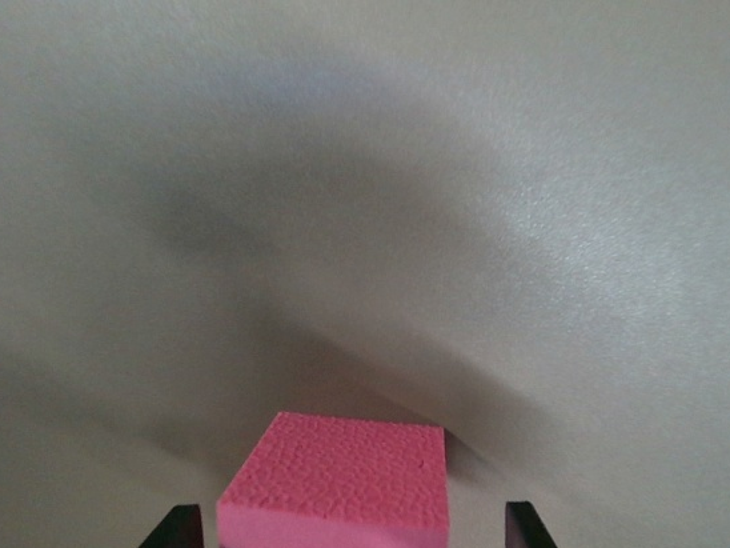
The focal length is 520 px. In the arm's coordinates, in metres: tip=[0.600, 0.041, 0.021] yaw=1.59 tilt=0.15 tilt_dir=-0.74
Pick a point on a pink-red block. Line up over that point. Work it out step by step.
Pink-red block: pixel (339, 520)
Spot straight below the gripper: (355, 510)
Error right in the image ≈ 0.002 m
Error up in the image ≈ 0.021 m
Image right, in the arm's axes = (cos(yaw), sin(yaw)) = (cos(1.59), sin(1.59)) = (-0.019, 1.000)
Image up, in the arm's axes = (-sin(yaw), cos(yaw)) = (-1.000, -0.019)
Move = error right × image right + error up × image up = 0.002 × (-0.019, 1.000) + 0.021 × (-1.000, -0.019) = (-0.021, 0.002) m
Target = tip + move = (0.600, 0.041) + (-0.021, 0.002) = (0.579, 0.043) m
Distance to move = √((-0.021)² + 0.002²) = 0.021 m
Lined up before the move (within 0.02 m)? 0.021 ≥ 0.02, so no
